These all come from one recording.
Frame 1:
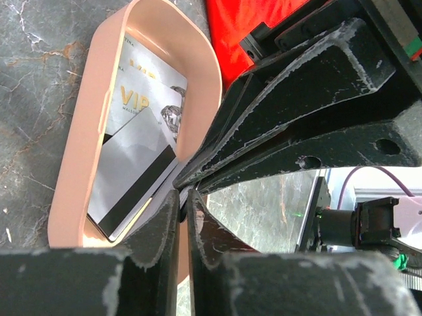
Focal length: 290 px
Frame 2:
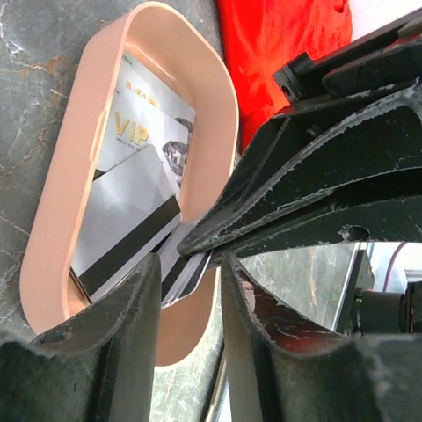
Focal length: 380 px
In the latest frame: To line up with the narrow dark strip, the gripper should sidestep left.
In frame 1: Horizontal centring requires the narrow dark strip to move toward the right.
